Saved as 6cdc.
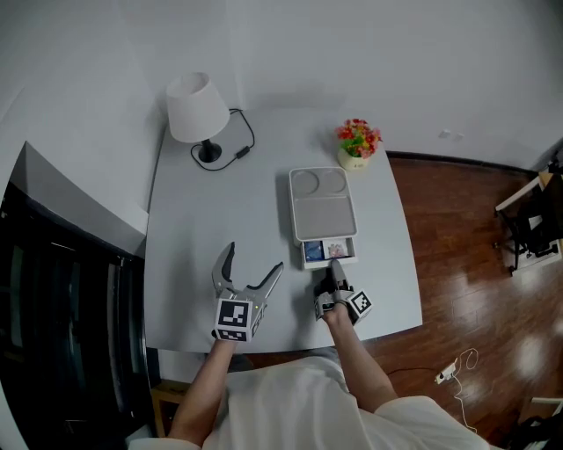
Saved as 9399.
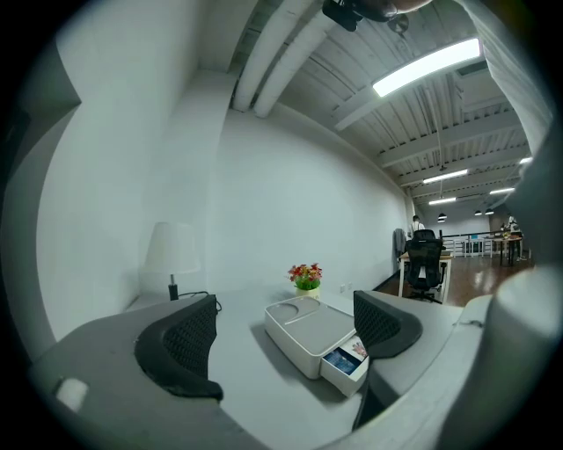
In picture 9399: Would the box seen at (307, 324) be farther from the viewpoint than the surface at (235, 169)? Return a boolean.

False

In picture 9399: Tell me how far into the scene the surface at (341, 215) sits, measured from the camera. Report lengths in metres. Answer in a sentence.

The distance from the camera to the surface at (341, 215) is 1.68 m.

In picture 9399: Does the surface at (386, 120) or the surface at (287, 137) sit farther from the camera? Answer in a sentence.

Out of the surface at (386, 120) and the surface at (287, 137), the one further from the camera is the surface at (386, 120).

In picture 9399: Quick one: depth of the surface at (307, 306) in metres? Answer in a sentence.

The range from the camera to the surface at (307, 306) is 0.41 m.

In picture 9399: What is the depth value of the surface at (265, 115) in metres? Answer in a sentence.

The photo places the surface at (265, 115) at a depth of 1.18 m.

